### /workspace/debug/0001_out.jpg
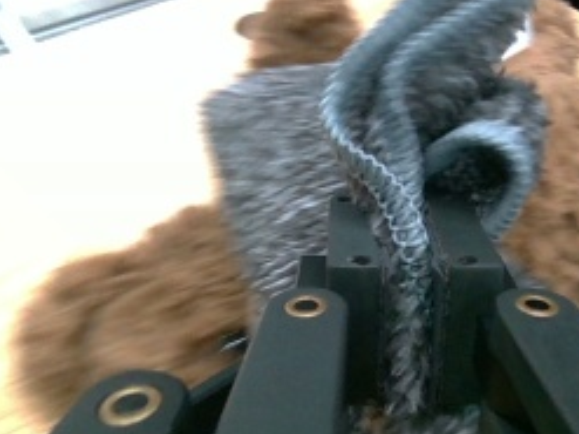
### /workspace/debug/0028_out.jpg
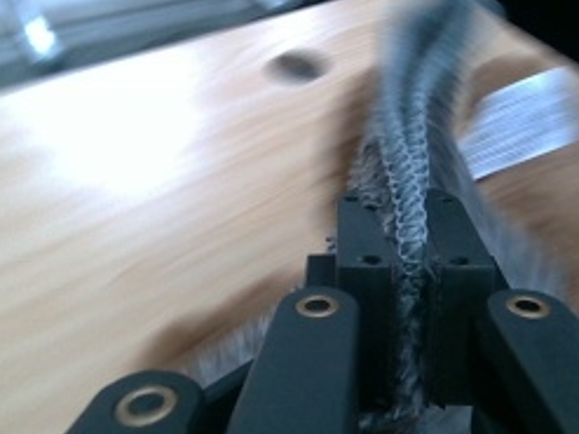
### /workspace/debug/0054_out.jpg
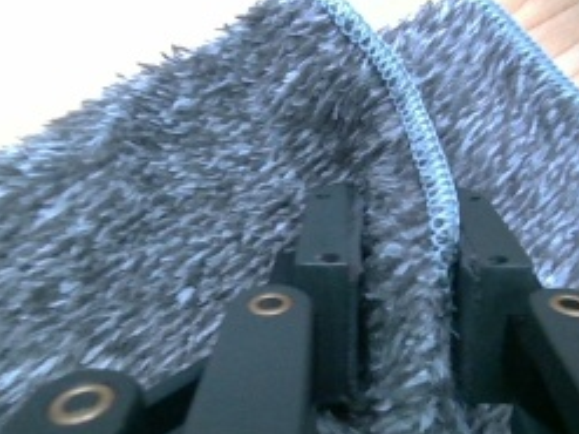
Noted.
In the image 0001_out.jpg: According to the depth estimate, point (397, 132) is 102mm from the camera.
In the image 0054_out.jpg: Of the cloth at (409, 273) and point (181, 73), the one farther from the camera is point (181, 73).
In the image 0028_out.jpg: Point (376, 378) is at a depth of 86mm.
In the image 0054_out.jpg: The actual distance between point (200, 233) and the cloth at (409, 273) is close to 48mm.
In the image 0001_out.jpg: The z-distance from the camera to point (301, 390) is 59mm.
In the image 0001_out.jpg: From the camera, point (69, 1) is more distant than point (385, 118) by 1661mm.
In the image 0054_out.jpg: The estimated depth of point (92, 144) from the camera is 125mm.
